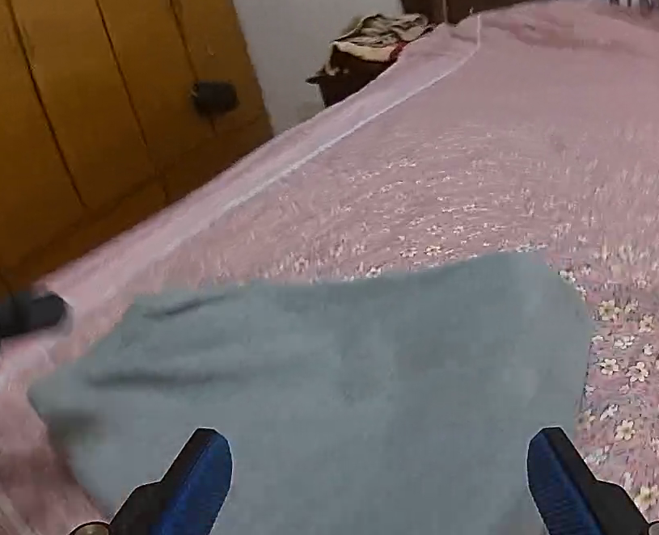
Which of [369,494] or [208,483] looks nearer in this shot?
[208,483]

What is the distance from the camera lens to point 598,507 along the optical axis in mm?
71

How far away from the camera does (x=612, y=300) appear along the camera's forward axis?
24.3 centimetres

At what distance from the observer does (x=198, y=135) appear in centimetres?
219.3

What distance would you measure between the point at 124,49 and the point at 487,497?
6.878 feet

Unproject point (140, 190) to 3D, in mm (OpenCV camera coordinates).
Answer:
(-785, -325, 1956)

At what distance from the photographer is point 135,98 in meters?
1.869

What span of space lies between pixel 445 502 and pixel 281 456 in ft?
0.257

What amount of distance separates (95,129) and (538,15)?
1.634m

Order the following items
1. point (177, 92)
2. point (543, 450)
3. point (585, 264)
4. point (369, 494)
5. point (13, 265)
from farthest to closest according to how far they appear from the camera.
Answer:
1. point (177, 92)
2. point (13, 265)
3. point (585, 264)
4. point (369, 494)
5. point (543, 450)

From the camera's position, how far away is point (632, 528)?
0.064m

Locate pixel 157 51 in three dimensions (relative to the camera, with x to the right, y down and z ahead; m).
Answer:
(-0.755, -0.935, 1.933)

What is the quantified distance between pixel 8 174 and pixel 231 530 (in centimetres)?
171.6

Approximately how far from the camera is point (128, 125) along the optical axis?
186.1 centimetres

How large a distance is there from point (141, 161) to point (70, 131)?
362 mm

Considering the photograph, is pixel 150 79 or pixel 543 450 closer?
pixel 543 450

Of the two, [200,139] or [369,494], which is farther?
[200,139]

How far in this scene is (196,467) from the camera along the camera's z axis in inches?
3.71

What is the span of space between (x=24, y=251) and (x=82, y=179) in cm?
35.8

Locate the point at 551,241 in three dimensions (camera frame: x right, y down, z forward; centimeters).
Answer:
(15.0, -2.0, 31.7)

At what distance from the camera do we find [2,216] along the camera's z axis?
1.441 meters

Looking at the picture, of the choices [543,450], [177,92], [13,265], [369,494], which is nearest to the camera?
[543,450]

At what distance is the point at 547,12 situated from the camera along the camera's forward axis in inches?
54.96
